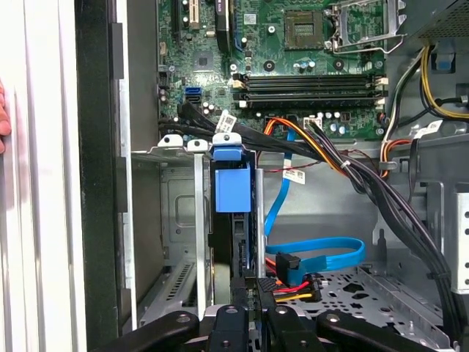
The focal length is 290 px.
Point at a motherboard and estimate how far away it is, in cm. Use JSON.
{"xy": [258, 60], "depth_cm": 31.5}
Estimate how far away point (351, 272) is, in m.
0.33
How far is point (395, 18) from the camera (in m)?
0.29
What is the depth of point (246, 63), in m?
0.32
